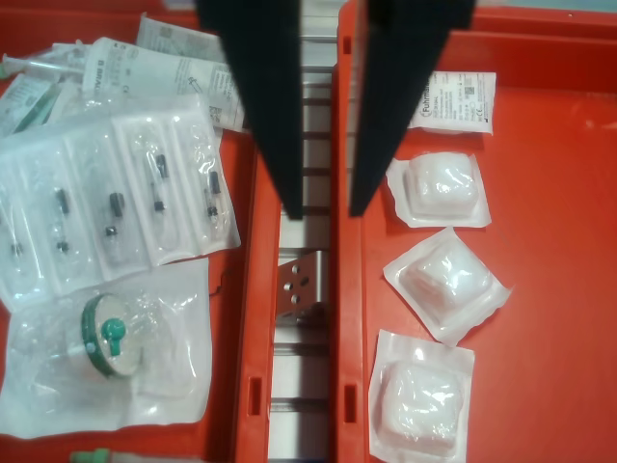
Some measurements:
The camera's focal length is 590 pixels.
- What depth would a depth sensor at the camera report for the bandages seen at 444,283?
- Seen from the camera, the bandages seen at 444,283 lies at a depth of 424mm.
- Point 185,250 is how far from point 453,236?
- The distance from point 453,236 to point 185,250 is 208mm.
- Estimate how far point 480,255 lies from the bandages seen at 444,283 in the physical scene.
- The real-world distance between the bandages seen at 444,283 and point 480,255 is approximately 65mm.
